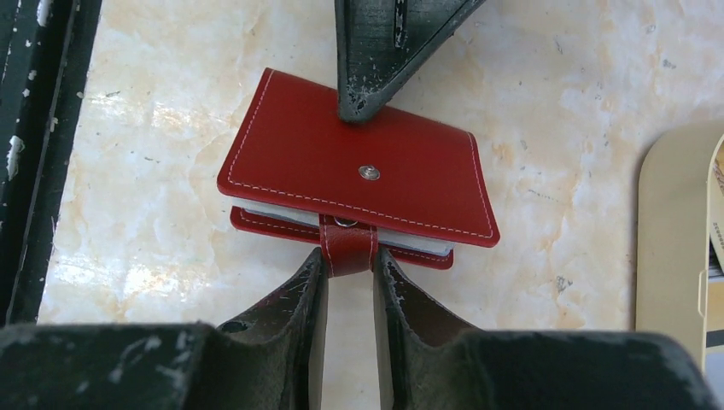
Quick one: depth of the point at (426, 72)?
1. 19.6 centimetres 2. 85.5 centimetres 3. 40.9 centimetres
1

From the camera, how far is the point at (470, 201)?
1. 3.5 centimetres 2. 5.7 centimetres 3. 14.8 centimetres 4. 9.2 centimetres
3

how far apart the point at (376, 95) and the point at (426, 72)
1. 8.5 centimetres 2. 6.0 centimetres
2

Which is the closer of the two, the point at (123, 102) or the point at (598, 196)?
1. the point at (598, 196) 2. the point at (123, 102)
2

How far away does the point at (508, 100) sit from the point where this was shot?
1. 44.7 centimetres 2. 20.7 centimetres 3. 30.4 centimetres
2

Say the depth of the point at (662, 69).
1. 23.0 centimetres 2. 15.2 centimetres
1

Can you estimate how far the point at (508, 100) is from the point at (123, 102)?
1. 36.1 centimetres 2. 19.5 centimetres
2

